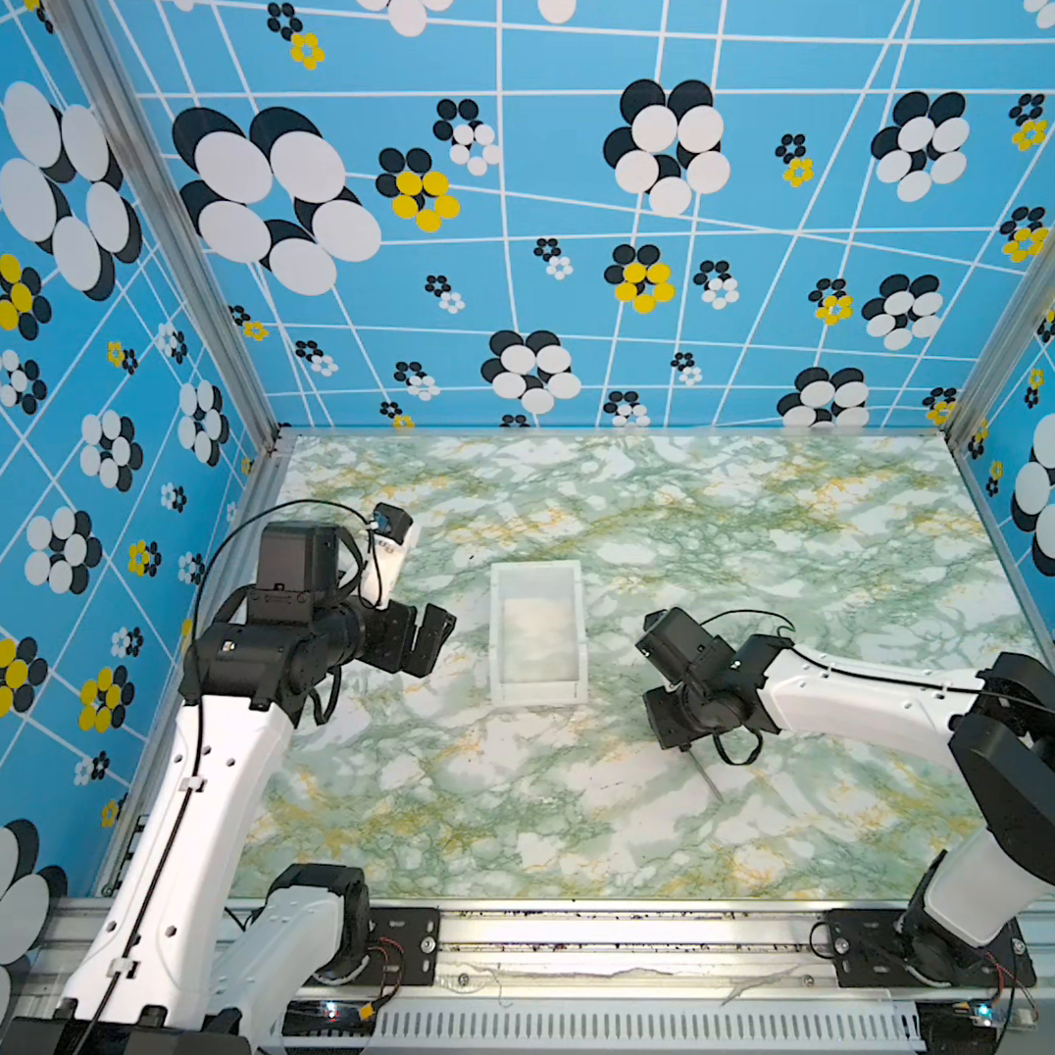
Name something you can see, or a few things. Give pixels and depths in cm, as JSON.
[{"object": "white translucent plastic bin", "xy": [539, 636], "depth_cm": 98.2}]
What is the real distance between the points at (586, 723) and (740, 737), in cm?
19.1
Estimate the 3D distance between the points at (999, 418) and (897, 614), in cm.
40.9
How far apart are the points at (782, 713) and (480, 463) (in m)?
0.70
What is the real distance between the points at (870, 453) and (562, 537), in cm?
53.7
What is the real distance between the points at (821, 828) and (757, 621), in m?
0.27
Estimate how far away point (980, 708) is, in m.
0.49
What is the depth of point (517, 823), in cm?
83.5
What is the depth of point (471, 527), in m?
1.10
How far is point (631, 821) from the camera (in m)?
0.84
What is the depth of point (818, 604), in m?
1.02
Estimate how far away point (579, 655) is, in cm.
88.7
